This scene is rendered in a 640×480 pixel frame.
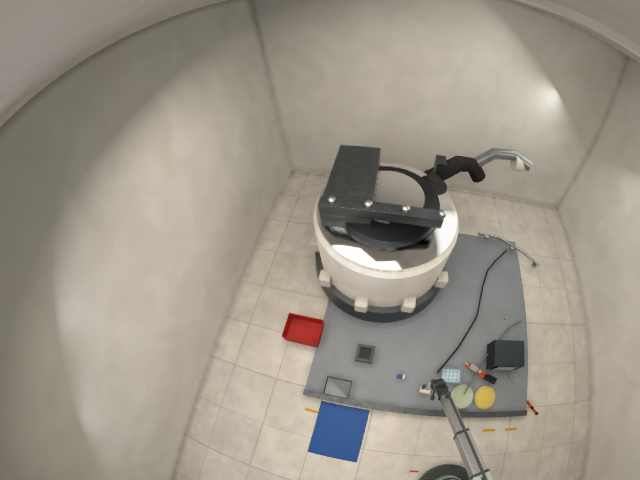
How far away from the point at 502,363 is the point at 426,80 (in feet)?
8.259

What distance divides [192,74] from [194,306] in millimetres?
1688

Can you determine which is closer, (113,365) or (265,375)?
(113,365)

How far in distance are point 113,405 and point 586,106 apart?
4591 mm

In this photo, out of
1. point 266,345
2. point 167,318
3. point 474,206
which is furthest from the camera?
point 474,206

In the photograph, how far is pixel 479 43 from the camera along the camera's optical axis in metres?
1.529

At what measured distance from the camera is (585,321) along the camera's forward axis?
1.666 metres

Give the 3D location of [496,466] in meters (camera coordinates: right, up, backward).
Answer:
(1.390, -1.784, -1.191)

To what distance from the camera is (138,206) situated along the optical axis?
1.236 meters

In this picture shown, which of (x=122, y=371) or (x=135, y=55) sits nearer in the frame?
(x=135, y=55)

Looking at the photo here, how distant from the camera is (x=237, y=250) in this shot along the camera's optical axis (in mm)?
2396

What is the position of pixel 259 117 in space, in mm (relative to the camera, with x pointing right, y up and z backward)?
(-599, 1213, -2381)

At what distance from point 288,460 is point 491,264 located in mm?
2490

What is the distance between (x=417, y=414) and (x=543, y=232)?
252.1 cm

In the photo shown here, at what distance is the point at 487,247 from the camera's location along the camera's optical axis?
2.362m

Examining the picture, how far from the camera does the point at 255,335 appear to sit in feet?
7.118

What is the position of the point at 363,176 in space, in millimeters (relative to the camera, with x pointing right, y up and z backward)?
(304, 443, -1793)

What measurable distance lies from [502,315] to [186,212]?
8.951ft

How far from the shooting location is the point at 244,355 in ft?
6.781

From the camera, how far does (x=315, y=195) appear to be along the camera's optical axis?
309.1 cm

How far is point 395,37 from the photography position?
175.2 centimetres

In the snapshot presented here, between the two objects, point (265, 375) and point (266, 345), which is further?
point (266, 345)

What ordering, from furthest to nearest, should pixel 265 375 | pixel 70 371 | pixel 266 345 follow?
pixel 266 345
pixel 265 375
pixel 70 371
